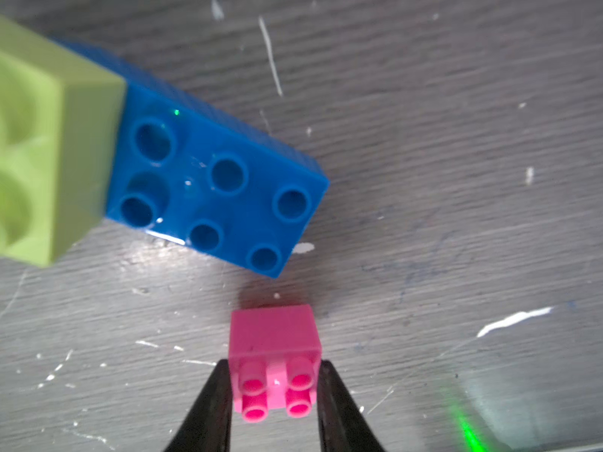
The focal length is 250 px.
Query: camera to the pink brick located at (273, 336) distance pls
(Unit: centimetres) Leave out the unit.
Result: 9.3
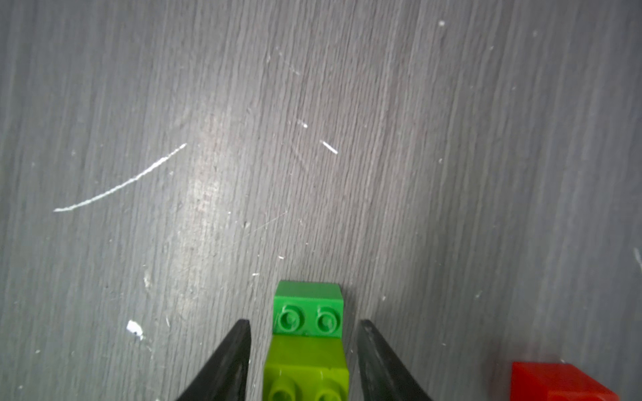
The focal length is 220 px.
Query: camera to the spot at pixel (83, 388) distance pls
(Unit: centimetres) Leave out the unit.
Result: 12.4
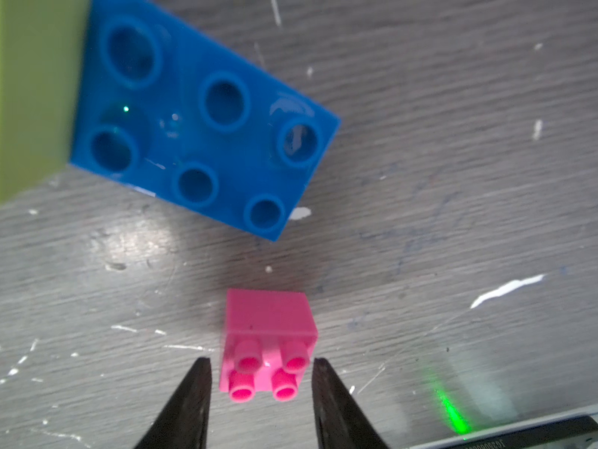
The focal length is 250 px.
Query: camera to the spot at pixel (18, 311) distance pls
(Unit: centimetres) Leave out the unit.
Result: 7.8
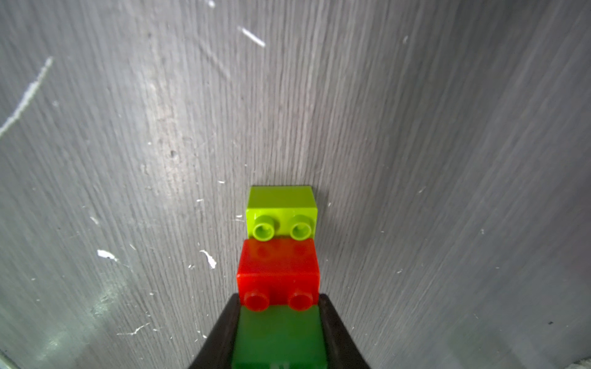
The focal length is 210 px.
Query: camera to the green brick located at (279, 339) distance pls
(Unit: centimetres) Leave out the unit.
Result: 7.1
